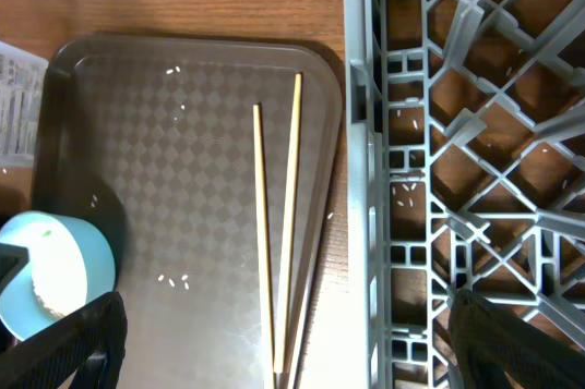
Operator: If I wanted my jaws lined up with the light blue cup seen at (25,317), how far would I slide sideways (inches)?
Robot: Left by 10.0 in
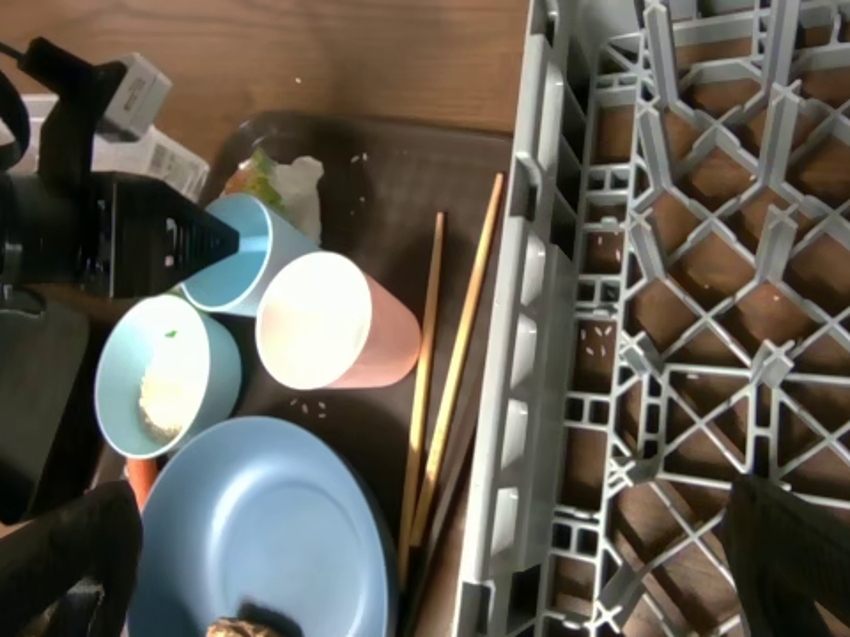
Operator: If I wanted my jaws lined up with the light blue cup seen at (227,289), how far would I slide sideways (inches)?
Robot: Left by 5.2 in
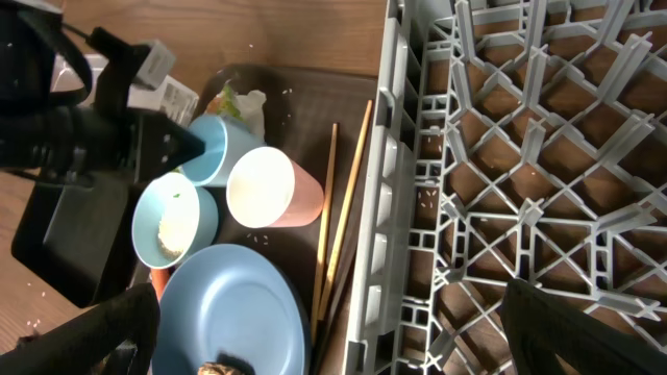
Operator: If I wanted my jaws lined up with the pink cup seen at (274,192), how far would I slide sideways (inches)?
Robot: Left by 2.1 in
